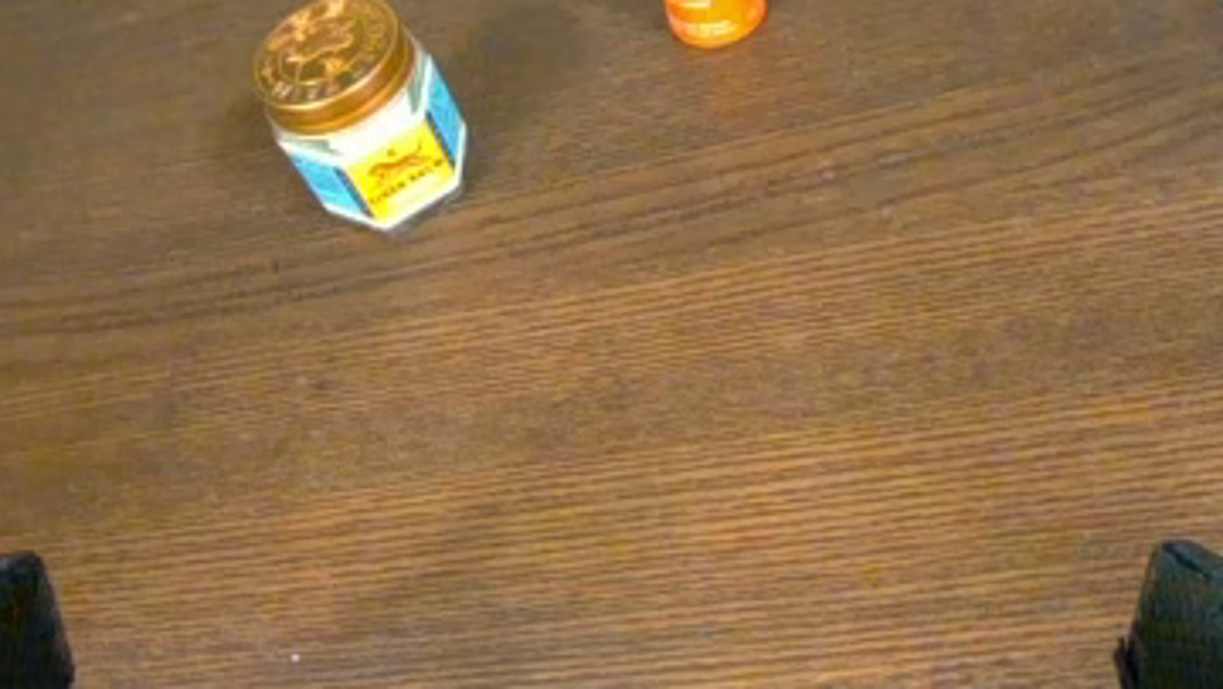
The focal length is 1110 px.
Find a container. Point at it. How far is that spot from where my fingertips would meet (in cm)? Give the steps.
Where the fingertips would meet: pixel (598, 610), depth ≈ 9.5 cm
Container: pixel (351, 86), depth ≈ 26.1 cm
Ahead = object depth - fingertip depth = 26.1 - 9.5 = 16.6 cm
Right of the fingertips ≈ -6.0 cm
Down from the fingertips ≈ -6.5 cm
Distance = sqrt(ahead^2 + right^2 + down^2) = sqrt(16.6^2 + (-6.0)^2 + (-6.5)^2) = 18.8 cm
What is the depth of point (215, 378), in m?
0.278
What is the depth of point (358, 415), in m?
0.260
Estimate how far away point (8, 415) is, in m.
0.289
